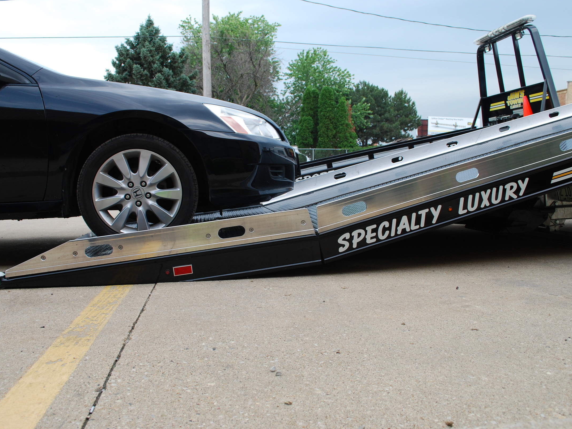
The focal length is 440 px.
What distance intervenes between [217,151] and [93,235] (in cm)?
106

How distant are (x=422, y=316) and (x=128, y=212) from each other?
6.50 ft

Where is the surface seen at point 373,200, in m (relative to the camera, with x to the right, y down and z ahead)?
(0.62, -0.10, 3.10)

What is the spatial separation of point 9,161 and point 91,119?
24.1 inches

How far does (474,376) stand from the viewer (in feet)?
5.62

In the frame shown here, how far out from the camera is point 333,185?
394 cm

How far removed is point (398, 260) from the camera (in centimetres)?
382

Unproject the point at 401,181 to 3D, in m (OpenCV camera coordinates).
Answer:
(0.83, -0.24, 3.17)

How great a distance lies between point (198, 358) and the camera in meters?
1.90

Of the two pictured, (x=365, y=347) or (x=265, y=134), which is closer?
(x=365, y=347)

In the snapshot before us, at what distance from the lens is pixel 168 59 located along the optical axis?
83.8ft

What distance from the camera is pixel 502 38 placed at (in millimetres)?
5855

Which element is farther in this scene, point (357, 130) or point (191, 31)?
point (357, 130)

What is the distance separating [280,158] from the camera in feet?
10.6

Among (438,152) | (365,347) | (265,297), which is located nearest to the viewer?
(365,347)

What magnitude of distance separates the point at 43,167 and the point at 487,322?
2886mm

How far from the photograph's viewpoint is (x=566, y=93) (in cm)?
3463

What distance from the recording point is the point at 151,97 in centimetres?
301

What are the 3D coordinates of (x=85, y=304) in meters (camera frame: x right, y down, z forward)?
(-1.21, 0.54, 2.65)

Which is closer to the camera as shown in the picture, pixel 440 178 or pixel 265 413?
pixel 265 413

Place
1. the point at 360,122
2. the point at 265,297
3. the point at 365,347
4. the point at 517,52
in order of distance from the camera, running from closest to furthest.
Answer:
the point at 365,347
the point at 265,297
the point at 517,52
the point at 360,122

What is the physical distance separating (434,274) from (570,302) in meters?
0.92

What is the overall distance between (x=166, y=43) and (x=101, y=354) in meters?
26.5
